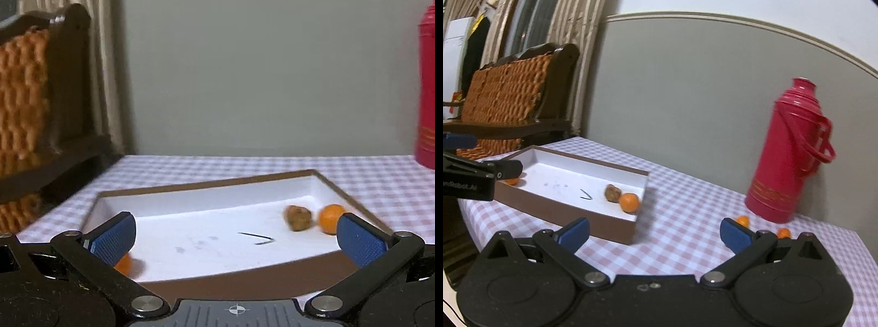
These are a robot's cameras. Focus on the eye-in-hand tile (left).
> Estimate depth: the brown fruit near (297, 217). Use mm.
About 367 millimeters from the camera.
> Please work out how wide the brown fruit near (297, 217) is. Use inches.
Probably around 1.4 inches.
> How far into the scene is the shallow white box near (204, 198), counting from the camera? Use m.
0.437 meters, roughly.
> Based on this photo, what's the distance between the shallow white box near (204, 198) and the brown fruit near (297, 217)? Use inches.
Around 5.6 inches.
